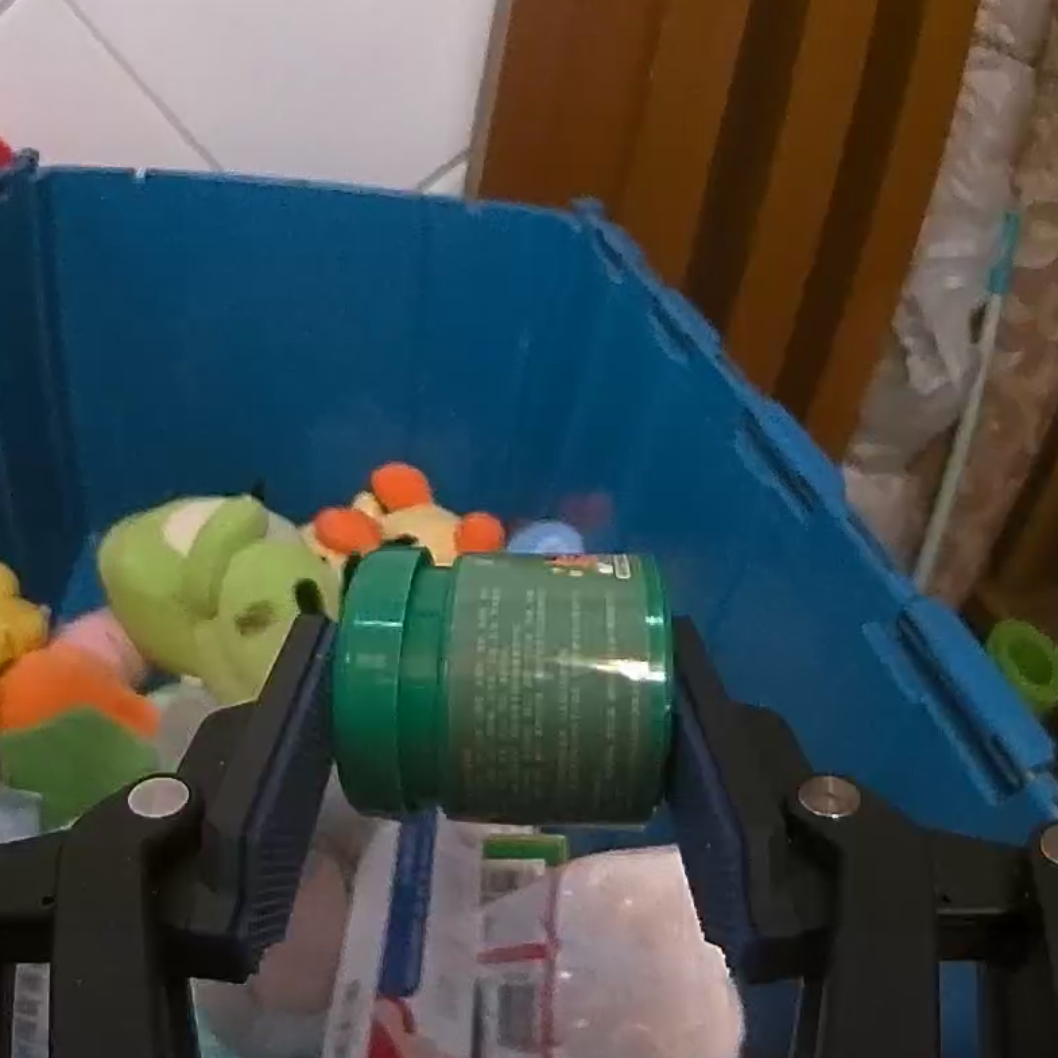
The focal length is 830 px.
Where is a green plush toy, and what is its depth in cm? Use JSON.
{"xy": [216, 577], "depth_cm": 34.4}
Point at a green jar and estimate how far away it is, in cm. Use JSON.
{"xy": [512, 683], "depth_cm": 9.8}
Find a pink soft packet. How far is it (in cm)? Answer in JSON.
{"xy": [619, 980], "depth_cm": 17.7}
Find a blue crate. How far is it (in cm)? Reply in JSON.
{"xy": [309, 332], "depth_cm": 56.0}
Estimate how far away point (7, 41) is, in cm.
61.6
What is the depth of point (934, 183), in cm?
76.3
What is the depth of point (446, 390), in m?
0.59
